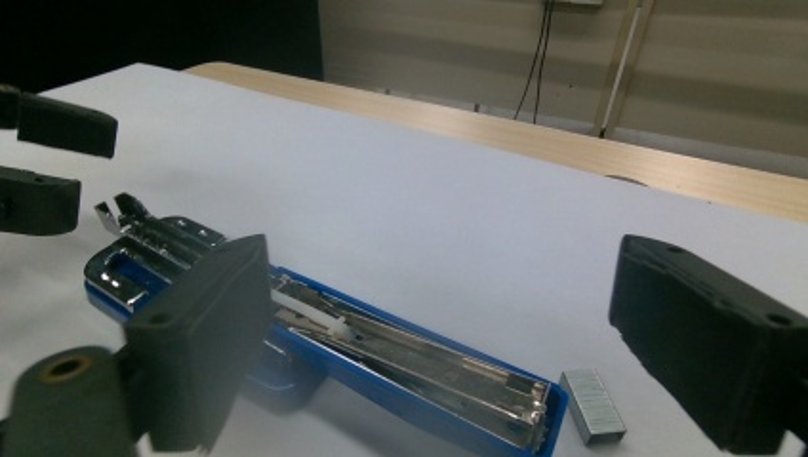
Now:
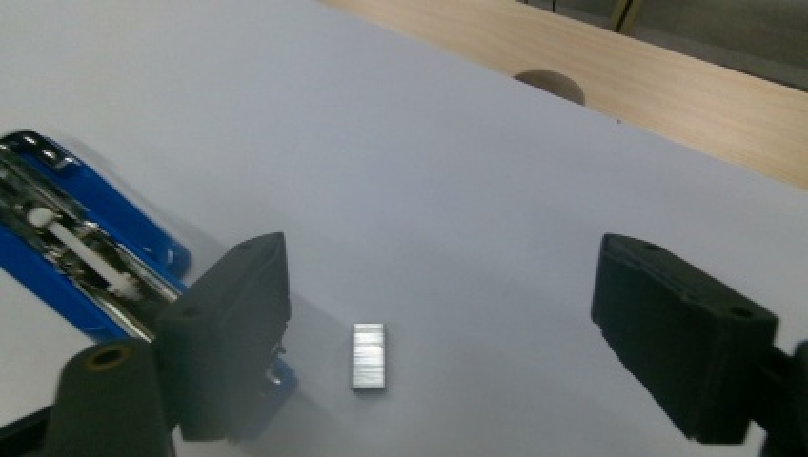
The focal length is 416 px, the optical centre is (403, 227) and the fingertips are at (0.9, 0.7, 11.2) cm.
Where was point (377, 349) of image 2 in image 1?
[599, 393]
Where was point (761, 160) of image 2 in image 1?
out of view
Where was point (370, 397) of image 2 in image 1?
[606, 448]
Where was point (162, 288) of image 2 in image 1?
[386, 327]
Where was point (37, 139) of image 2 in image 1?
[186, 222]
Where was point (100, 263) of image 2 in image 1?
[311, 310]
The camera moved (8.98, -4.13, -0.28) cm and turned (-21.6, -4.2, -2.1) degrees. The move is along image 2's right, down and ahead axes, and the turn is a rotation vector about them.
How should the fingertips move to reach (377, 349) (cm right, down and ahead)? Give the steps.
Same point in image 1: (599, 393)
Lens distortion: small
With the camera's turn undone = (599, 393) rotated by (21.6, 4.2, 2.1) degrees = (618, 238)
Shift in x = 618 − 377 = 241 px
Pixels from centre = 618 − 403 = 215 px
Depth = (focal length × move right − pixels from centre × move ahead) / shift = (416 × 8.98 − 215 × (-0.28)) / 241 = (3735.68 − (-60.2)) / 241 = 3795.88 / 241 = 15.8 cm
Right of the camera = (x − centre x) × depth / focal length = (377 − 403) × 15.8 / 416 = -1.0 cm
Down from the camera = (y − centre y) × depth / focal length = (349 − 227) × 15.8 / 416 = 4.6 cm
Offset = (right, down, depth) − fingertips = (-1.0, 4.6, 15.8) − (0.9, 0.7, 11.2) = (-1.9, 3.9, 4.6) cm
Would closing now pinch that exact spot? no
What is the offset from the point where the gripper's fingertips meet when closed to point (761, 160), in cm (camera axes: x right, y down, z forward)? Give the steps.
Same point in image 1: out of view, so can't triangulate
Depth by eye ≈ 22.3 cm
Right of the camera ≈ 19.4 cm
Down from the camera ≈ -3.6 cm
Offset = (right, down, depth) − fingertips = (19.4, -3.6, 22.3) − (0.9, 0.7, 11.2) = (18.5, -4.3, 11.1) cm
Would closing now pinch that exact spot? no
